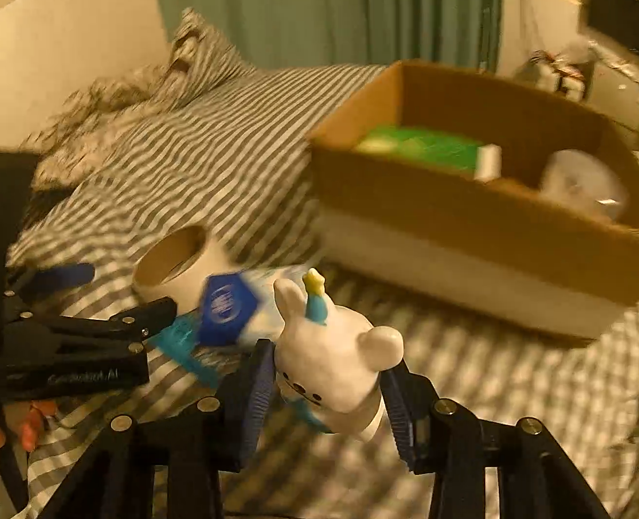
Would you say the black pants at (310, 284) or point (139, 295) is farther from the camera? Not in the image
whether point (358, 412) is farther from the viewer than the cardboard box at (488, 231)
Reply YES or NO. NO
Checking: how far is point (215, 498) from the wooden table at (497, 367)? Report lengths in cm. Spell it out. No wooden table in this image
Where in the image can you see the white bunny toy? (332, 353)
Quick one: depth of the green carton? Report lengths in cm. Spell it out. Seventeen centimetres
